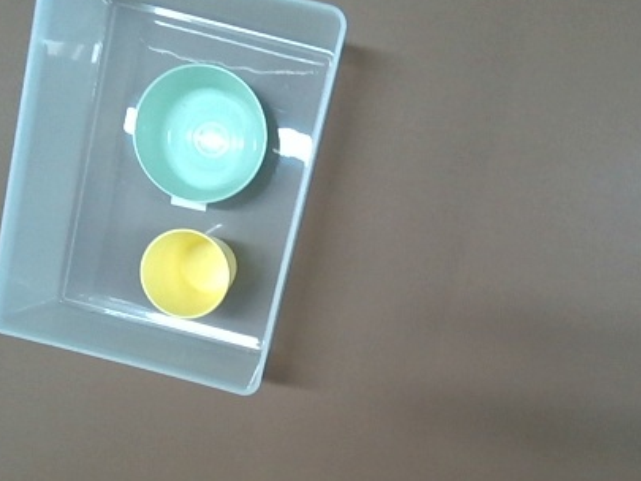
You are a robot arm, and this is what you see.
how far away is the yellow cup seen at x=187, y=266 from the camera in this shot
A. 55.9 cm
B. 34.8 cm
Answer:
A. 55.9 cm
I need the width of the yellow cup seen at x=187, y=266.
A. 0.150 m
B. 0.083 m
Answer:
B. 0.083 m
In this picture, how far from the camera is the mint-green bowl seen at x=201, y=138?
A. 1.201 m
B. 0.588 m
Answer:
B. 0.588 m
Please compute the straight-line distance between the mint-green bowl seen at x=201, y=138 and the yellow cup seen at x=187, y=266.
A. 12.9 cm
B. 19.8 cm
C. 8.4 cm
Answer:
A. 12.9 cm
